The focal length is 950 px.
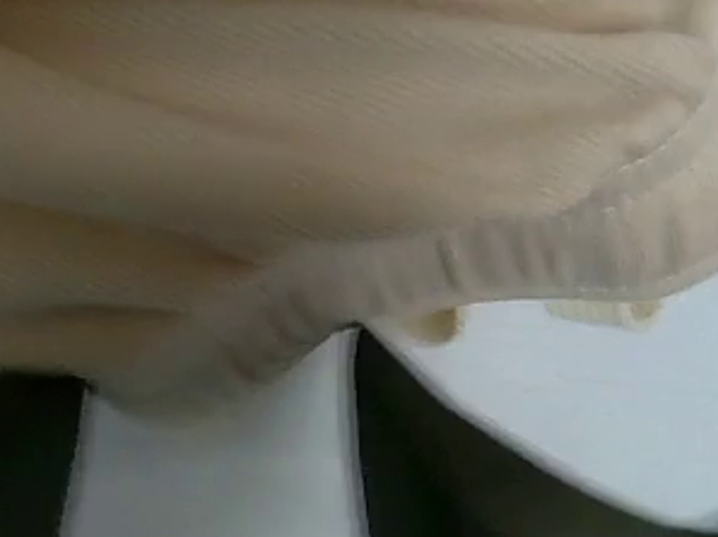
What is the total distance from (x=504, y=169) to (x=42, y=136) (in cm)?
5.5

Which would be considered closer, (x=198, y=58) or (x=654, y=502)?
(x=198, y=58)

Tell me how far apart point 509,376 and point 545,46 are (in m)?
0.082

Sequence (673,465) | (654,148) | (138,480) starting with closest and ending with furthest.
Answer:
(654,148) < (138,480) < (673,465)

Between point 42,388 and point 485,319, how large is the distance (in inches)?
3.17

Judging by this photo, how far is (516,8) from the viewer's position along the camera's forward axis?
0.108 m

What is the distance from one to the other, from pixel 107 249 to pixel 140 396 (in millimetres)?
27

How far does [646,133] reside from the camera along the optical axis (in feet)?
0.396

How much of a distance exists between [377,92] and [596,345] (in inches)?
3.58

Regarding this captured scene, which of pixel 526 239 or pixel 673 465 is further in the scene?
pixel 673 465

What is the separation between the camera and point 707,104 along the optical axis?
122 mm

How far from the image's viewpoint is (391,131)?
11.0 cm

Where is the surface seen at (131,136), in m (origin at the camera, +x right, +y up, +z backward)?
(-0.024, 0.014, -0.099)

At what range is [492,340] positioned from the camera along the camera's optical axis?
0.171 meters

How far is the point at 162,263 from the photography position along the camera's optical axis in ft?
0.364

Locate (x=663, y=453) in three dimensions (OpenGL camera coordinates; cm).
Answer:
(6.3, -3.9, -20.6)

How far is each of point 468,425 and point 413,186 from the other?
0.094 ft

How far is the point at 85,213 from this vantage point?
0.104 meters

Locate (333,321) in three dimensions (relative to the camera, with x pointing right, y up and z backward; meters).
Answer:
(-0.003, -0.007, -0.123)

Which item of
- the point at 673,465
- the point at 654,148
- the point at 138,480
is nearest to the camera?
the point at 654,148

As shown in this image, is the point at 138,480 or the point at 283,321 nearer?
the point at 283,321

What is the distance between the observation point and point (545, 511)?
0.267 ft

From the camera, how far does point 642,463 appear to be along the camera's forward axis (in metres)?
0.206
